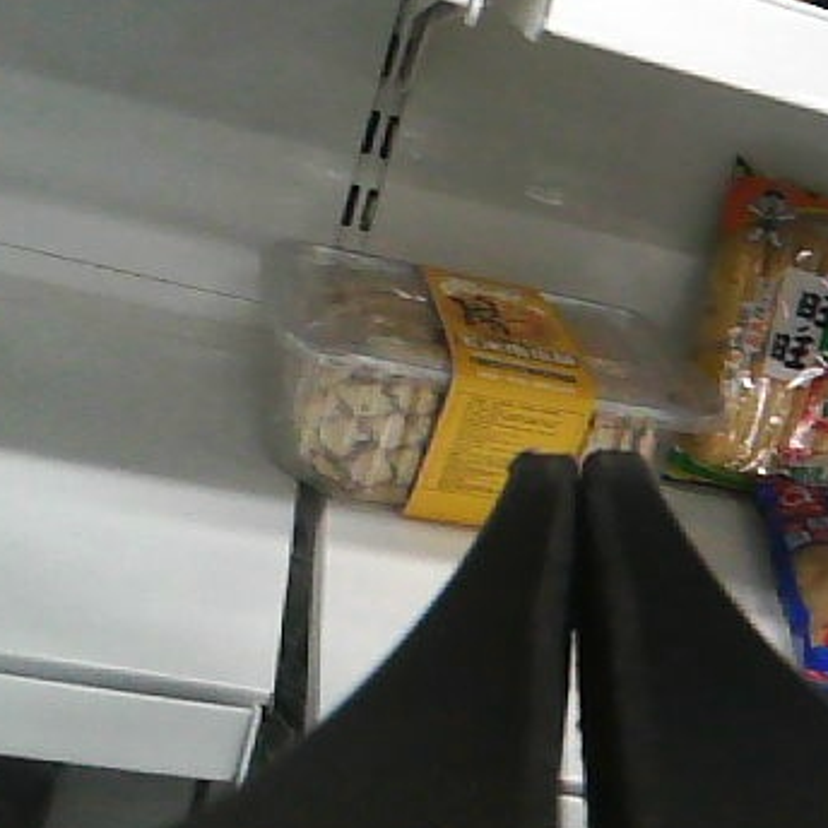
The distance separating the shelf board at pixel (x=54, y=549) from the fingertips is 436 mm.
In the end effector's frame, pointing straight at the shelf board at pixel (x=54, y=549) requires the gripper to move down.
